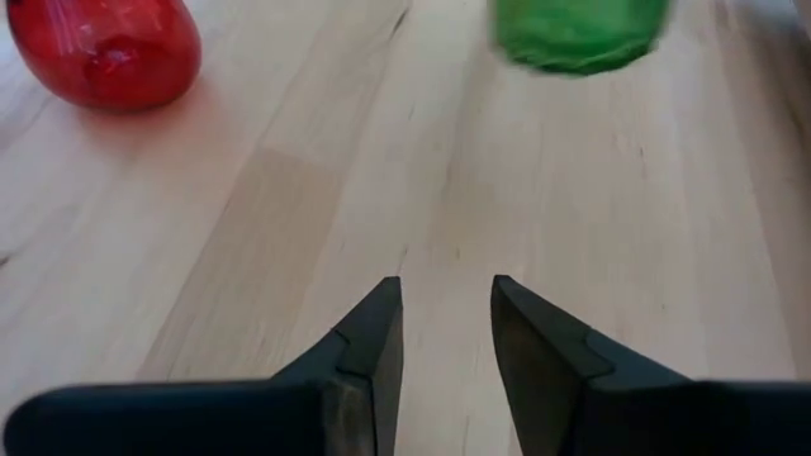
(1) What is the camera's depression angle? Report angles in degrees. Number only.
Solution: 60
